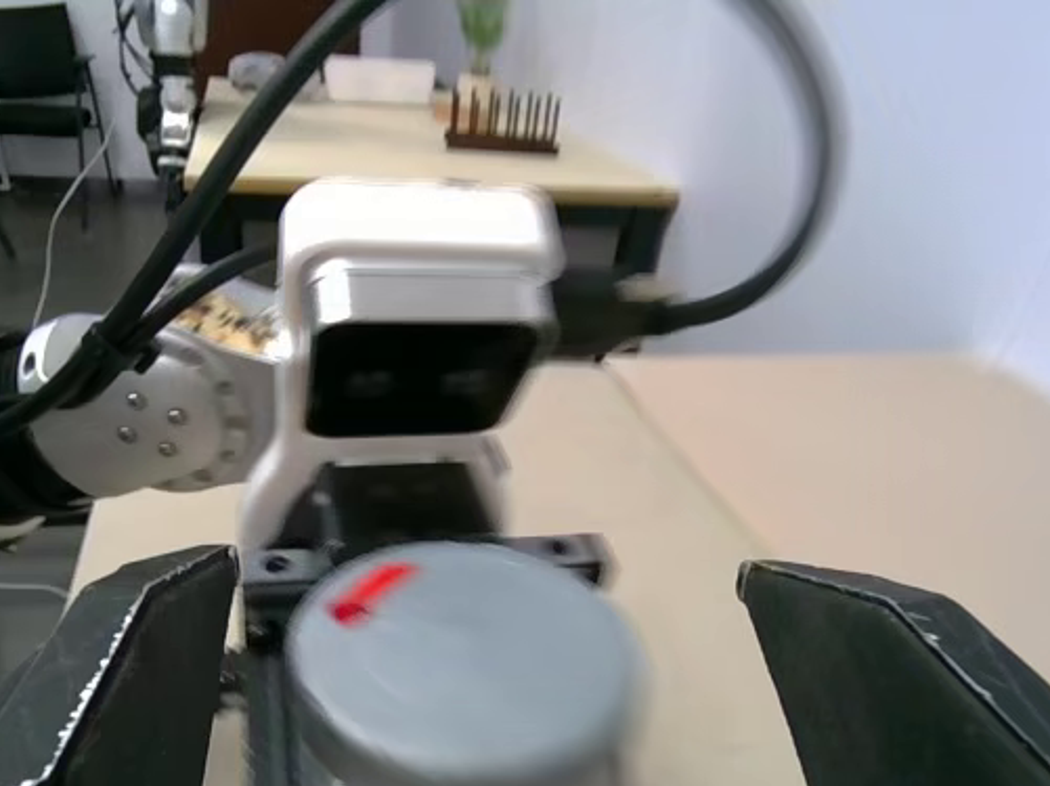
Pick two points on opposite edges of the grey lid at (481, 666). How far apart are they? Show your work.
True span ≈ 4.4 cm
Opposite edges: (298, 694), (636, 643)
Apparent span = √((636 − 298)² + (694 − 643)²) = 342 px
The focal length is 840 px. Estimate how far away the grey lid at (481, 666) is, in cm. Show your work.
Depth = focal length × true span ÷ apparent span = 840 × 4.4 ÷ 342 = 10.8 cm
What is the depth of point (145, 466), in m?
0.261
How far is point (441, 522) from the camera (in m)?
0.177
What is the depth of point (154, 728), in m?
0.074
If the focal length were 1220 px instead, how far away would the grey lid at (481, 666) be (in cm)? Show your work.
Depth = focal length × true span ÷ apparent span = 1220 × 4.4 ÷ 342 = 15.7 cm
